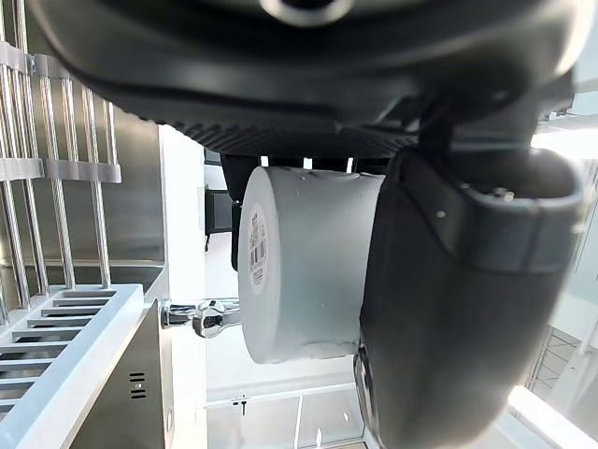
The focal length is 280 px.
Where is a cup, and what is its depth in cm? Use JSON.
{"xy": [299, 271], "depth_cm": 7.2}
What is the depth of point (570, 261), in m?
0.04
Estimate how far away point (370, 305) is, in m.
0.07
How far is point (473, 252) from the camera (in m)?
0.04
